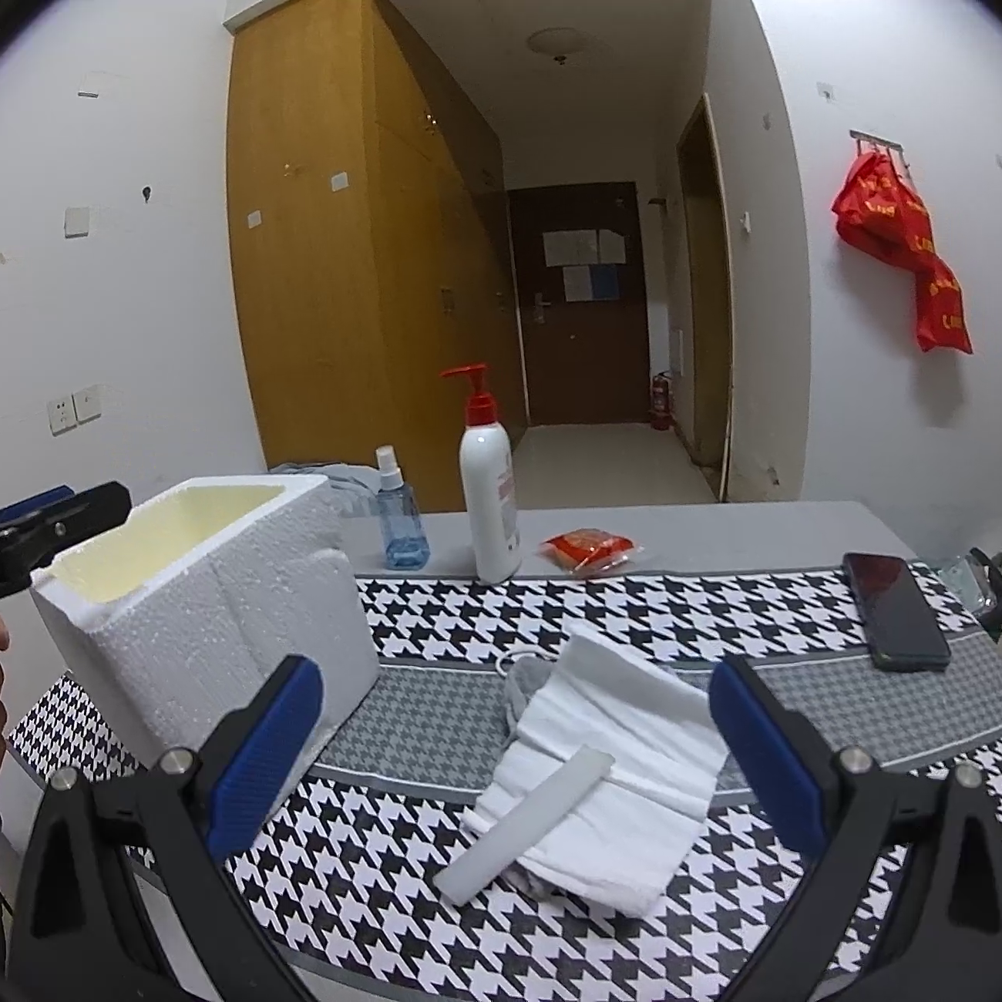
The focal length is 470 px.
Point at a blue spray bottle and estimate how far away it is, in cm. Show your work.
Location: (404, 537)
Endpoints: (391, 446), (409, 569)
Size in pixels = sqrt((409 - 391)^2 + (569 - 446)^2) = 124 px
Real size ≈ 12.9 cm
Depth = focal length * real size / size in pixels = 470 * 12.9 / 124 = 48.9 cm
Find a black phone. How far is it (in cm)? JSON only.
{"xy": [905, 634], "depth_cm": 27.4}
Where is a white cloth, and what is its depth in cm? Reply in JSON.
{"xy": [622, 843], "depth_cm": 18.5}
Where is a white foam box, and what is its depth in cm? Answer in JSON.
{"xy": [176, 610], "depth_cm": 17.1}
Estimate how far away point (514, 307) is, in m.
3.54
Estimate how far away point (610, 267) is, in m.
3.31
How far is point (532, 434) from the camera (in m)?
3.79
